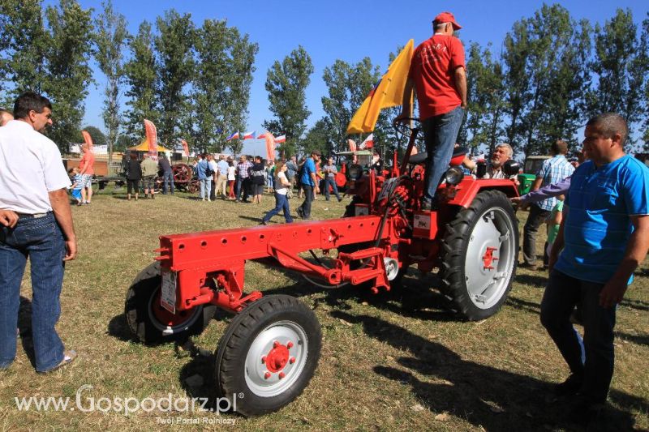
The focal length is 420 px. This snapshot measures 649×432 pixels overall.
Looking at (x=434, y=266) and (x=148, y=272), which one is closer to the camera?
(x=148, y=272)

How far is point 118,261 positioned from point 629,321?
6494 millimetres

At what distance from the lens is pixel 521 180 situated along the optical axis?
14.3m

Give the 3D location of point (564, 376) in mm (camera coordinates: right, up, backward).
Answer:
(1865, -1250, -3291)

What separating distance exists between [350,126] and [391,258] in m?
1.30

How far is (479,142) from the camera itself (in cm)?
3722

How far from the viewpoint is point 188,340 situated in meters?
3.54

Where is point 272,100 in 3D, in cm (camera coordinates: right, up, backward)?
(-585, 1317, -4803)

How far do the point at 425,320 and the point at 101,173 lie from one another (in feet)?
75.9

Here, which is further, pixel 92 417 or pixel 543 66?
pixel 543 66

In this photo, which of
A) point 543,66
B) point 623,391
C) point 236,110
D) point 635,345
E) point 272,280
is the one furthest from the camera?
point 236,110

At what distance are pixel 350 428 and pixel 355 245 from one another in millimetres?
2044

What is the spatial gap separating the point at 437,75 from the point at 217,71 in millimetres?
40165

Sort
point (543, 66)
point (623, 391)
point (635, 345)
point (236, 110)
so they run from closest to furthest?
point (623, 391) → point (635, 345) → point (543, 66) → point (236, 110)

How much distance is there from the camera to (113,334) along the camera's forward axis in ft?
12.0

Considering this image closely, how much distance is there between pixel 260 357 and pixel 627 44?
40.4 m

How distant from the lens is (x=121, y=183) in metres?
19.5

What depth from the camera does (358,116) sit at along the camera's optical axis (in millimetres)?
3932

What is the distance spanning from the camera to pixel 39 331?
2953 millimetres

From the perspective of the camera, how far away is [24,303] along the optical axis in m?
4.26

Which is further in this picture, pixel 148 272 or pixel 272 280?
pixel 272 280

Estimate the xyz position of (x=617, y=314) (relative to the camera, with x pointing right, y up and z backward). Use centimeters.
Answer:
(334, -112, -482)

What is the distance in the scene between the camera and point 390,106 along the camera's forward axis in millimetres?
3902
